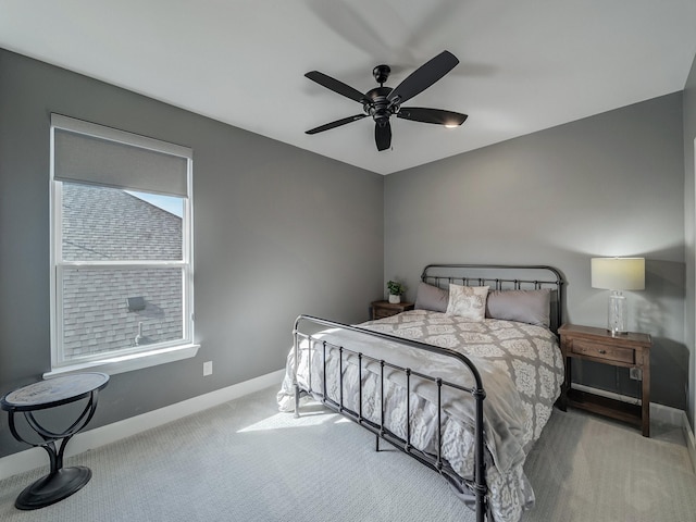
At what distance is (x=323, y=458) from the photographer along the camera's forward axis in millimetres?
2076

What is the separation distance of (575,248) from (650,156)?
95cm

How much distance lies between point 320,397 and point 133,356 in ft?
5.01

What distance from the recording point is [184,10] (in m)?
1.66

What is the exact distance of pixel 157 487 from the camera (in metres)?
1.83

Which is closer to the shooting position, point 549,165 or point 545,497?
point 545,497

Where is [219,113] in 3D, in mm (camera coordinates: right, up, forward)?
(-1192, 1363, 2785)

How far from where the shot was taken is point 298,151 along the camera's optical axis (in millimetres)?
3586

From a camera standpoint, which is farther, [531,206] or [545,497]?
[531,206]

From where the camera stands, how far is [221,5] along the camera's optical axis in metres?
1.63

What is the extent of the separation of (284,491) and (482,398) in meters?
1.32

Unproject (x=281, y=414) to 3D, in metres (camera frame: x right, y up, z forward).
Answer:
(-0.59, -1.35, 2.65)

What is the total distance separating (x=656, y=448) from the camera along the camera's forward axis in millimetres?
2146

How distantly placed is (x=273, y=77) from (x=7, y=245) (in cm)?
207

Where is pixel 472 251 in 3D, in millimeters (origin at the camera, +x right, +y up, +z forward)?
(1565, 116, 3785)

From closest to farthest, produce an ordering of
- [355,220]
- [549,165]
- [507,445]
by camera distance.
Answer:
[507,445] → [549,165] → [355,220]

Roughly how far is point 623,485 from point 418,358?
4.63ft

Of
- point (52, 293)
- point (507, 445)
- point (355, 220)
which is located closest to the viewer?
point (507, 445)

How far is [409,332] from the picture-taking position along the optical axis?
2689 mm

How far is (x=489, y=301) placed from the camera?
3.25m

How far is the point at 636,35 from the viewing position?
1.84 metres

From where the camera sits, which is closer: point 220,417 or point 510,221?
point 220,417

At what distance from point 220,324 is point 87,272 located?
1.10 m
